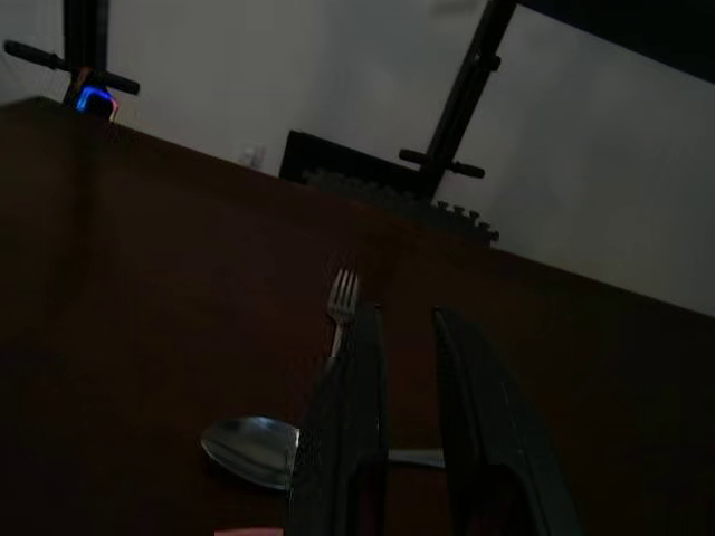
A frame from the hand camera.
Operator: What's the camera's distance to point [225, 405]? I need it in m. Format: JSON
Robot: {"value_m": 0.250}
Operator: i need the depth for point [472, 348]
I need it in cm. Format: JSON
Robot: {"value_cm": 8.6}
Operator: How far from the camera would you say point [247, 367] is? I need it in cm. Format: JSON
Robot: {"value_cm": 27.8}
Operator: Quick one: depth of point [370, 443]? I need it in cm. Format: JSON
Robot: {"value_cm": 6.5}
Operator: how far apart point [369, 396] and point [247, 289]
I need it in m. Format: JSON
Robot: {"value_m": 0.282}
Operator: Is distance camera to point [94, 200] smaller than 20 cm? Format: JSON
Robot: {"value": false}
